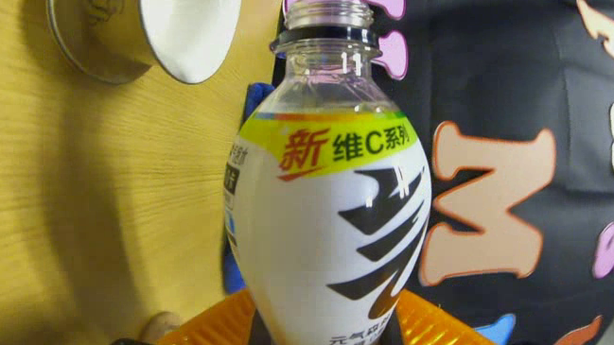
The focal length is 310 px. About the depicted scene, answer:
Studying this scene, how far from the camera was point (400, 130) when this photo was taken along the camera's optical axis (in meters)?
0.077

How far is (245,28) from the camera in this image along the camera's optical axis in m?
0.407

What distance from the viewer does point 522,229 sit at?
568 millimetres

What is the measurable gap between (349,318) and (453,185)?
589mm

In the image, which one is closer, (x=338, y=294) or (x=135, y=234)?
(x=338, y=294)

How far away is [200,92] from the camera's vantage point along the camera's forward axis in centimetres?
29.7

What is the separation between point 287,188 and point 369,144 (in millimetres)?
23

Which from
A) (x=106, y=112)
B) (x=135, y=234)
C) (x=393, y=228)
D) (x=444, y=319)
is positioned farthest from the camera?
(x=135, y=234)

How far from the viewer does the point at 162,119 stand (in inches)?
9.02

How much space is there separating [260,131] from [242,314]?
0.282ft

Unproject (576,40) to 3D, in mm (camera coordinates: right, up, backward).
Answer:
(811, 439, -556)

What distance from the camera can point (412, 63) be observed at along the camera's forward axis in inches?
23.62

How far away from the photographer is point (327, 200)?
0.226ft

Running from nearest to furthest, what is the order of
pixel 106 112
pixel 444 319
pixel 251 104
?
pixel 444 319, pixel 106 112, pixel 251 104

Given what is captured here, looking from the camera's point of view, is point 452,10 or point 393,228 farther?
point 452,10

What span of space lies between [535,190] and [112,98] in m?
0.785

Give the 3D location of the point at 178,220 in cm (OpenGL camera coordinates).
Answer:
(-12.7, -5.5, -27.7)

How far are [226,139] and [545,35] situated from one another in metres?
0.873

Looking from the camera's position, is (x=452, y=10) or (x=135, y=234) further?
(x=452, y=10)

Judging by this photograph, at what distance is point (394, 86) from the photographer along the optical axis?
604 mm

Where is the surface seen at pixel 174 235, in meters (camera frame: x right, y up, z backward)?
(-0.128, -0.070, -0.268)

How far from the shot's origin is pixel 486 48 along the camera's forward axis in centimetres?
58.6
